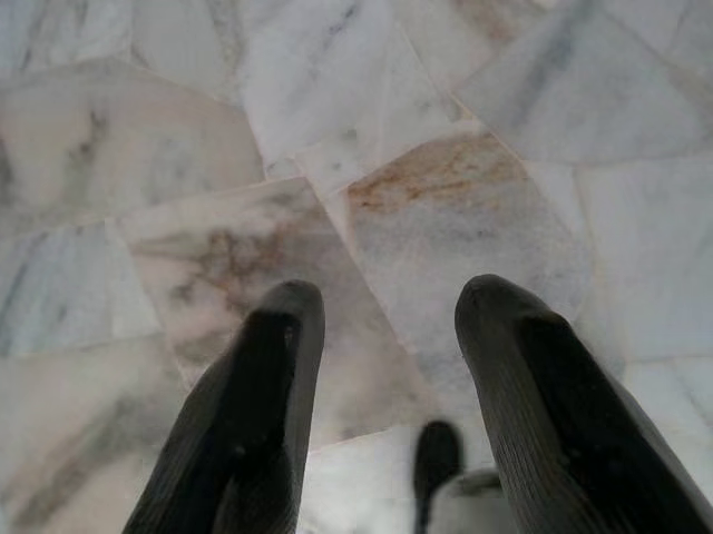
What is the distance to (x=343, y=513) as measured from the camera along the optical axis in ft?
2.140

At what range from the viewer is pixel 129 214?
81.3cm

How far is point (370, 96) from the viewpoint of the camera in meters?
0.812

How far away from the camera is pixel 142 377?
71.8 centimetres

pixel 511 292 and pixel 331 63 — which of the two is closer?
pixel 511 292

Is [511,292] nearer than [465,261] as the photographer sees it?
Yes

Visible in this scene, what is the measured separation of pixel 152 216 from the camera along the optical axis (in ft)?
2.637

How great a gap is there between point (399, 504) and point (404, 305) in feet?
0.947

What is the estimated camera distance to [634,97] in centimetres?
82.1

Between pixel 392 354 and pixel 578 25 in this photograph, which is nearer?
pixel 392 354

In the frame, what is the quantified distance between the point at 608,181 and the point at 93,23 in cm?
102.2

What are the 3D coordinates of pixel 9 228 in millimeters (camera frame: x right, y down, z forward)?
(-650, -76, 838)

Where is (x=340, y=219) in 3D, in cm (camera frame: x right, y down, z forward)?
(-3.2, -8.2, 75.3)

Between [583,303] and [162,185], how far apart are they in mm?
743

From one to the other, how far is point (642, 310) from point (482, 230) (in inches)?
10.67

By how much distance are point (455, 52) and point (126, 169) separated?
0.646 m

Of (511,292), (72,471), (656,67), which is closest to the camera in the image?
(511,292)

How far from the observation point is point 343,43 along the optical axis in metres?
0.846

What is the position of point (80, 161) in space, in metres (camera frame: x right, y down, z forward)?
(-0.528, -0.204, 0.853)

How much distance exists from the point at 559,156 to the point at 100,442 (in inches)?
34.55

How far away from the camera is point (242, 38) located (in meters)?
0.870

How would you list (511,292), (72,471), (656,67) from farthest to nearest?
(656,67), (72,471), (511,292)

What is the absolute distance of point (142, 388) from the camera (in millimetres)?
714
